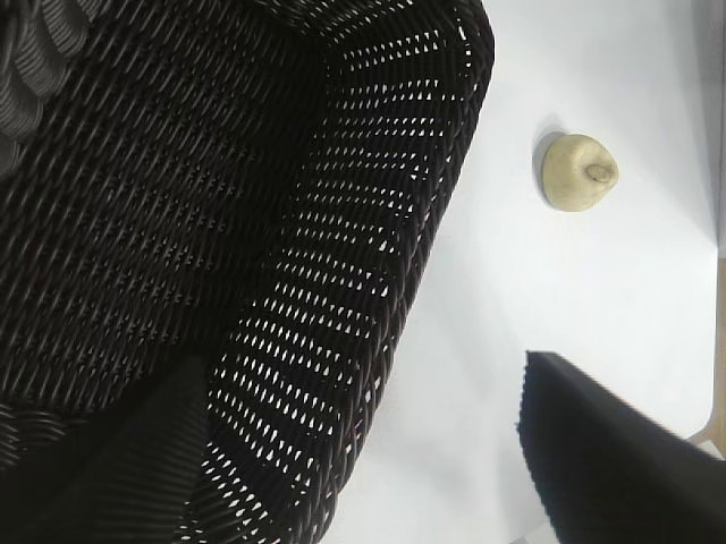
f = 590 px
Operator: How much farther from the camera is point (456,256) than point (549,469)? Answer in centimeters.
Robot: 34.1
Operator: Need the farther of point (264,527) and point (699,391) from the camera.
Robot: point (699,391)
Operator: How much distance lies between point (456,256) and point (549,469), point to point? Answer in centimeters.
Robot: 34.5
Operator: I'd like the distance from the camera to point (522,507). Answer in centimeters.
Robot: 51.4
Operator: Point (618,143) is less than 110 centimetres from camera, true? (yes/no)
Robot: yes
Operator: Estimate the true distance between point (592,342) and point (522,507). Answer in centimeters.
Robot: 16.7
